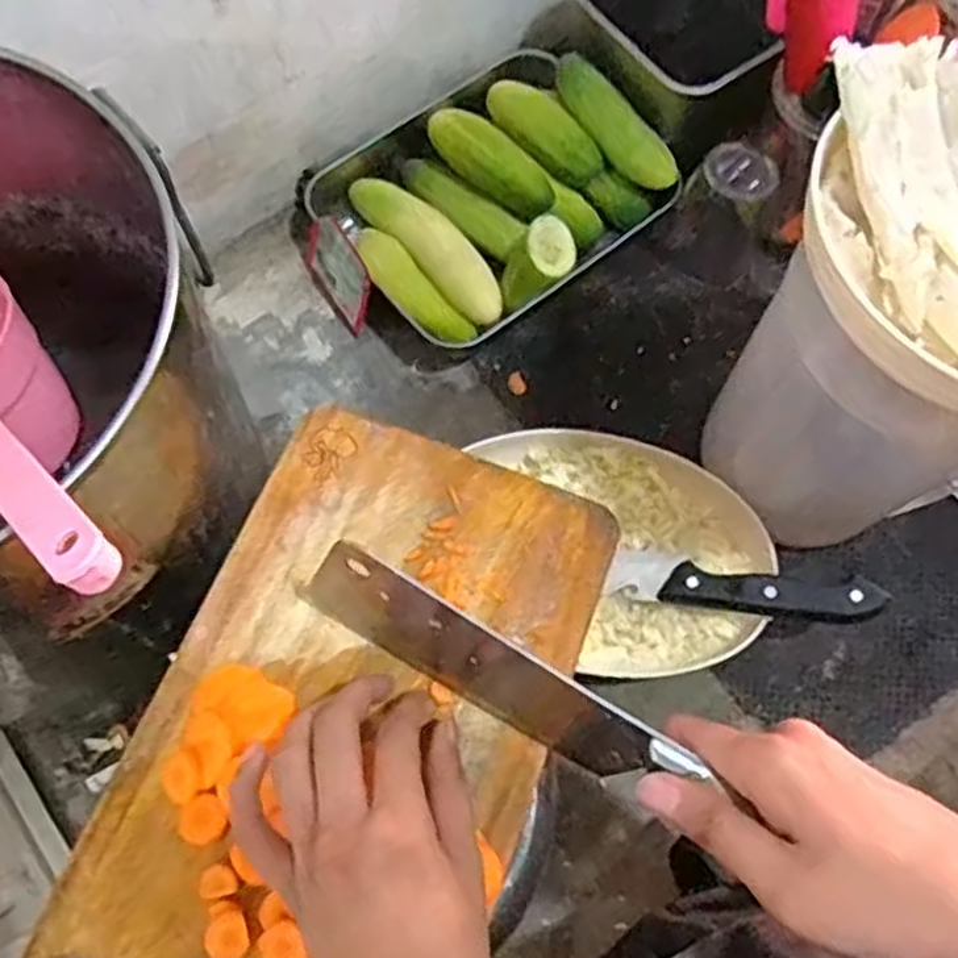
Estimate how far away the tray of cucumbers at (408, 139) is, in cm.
66.3
